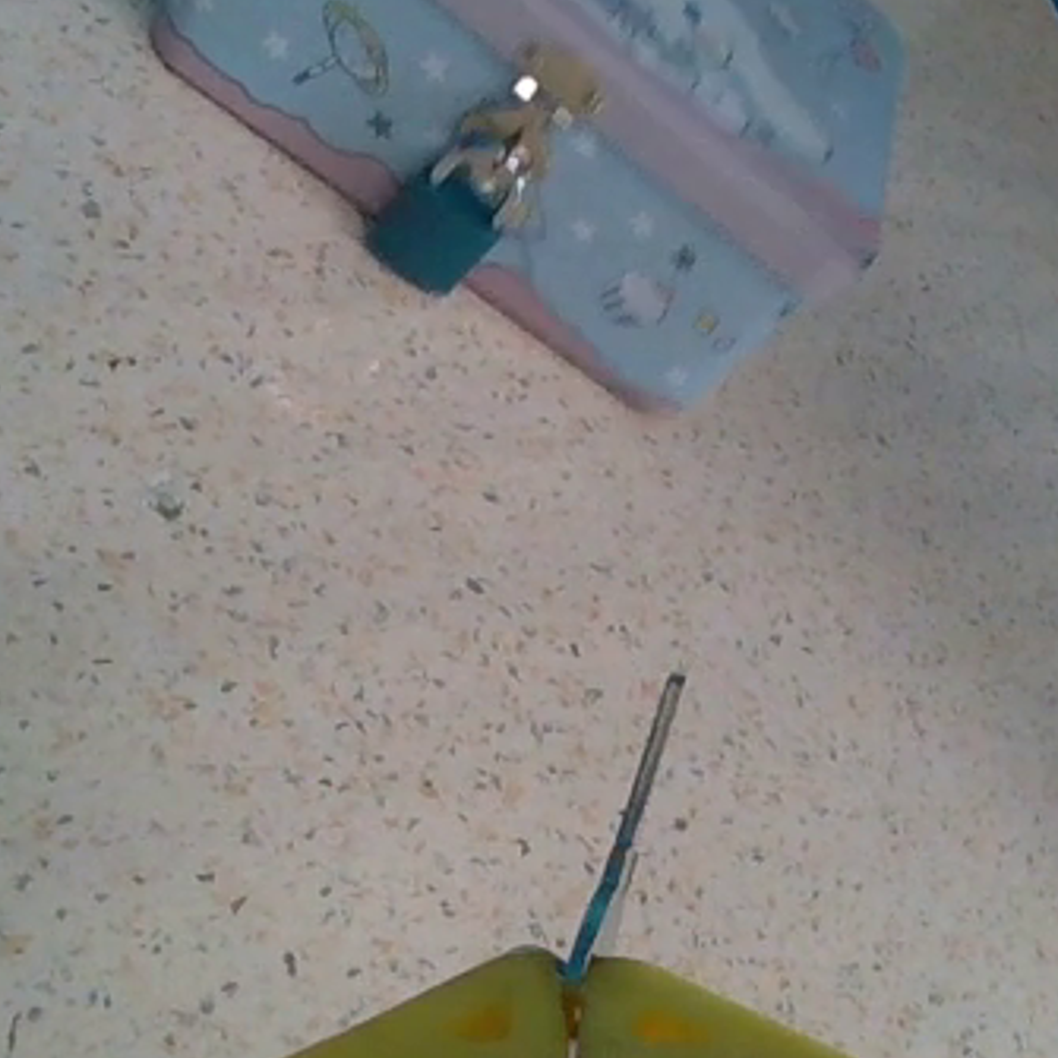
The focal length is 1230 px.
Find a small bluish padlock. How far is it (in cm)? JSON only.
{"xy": [453, 210], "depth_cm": 28.8}
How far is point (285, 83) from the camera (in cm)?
29.3
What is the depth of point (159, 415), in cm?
25.6
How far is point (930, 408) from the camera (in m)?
0.444
